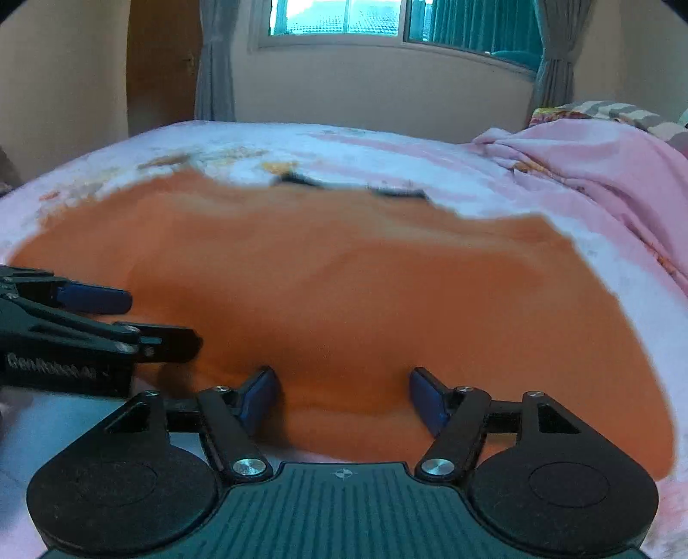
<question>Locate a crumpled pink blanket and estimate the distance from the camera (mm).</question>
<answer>602,163, 363mm</answer>
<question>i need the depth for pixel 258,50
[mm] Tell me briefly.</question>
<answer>1378mm, roughly.</answer>
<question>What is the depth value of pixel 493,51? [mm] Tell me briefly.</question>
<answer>About 1150mm.</answer>
